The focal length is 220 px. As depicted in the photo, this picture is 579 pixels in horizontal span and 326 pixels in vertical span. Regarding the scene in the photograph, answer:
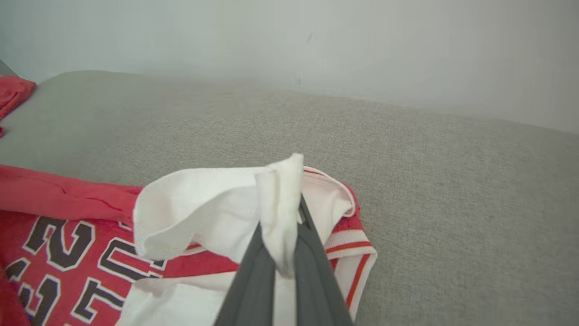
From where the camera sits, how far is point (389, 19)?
345 mm

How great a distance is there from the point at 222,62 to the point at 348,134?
1.429ft

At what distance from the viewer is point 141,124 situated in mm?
304

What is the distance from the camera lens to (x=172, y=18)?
1.618 ft

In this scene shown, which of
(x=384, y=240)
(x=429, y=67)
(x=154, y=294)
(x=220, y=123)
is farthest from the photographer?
(x=429, y=67)

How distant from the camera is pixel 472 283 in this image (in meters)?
0.14

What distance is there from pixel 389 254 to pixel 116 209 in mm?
207

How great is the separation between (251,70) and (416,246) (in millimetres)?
504

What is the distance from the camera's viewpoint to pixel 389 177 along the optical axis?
197mm

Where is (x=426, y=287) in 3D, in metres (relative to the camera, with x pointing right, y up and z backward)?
(0.091, -0.071, -0.145)

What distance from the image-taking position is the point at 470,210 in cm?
17.2

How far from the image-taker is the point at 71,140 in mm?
304

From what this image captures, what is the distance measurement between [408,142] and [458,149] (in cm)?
4.6

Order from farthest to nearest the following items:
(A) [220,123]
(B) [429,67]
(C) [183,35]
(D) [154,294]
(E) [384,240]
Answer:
(C) [183,35] > (B) [429,67] > (A) [220,123] > (E) [384,240] > (D) [154,294]

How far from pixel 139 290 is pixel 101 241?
0.238ft

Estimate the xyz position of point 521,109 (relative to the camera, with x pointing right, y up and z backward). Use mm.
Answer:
(397, 121, -362)

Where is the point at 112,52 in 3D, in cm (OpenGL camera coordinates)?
(-53.2, 38.6, -65.2)

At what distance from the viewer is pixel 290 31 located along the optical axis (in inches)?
16.45

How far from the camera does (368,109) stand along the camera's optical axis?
0.879 feet

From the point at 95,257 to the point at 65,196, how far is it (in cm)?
5.7

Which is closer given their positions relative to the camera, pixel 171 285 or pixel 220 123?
pixel 171 285

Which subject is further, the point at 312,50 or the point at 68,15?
the point at 68,15
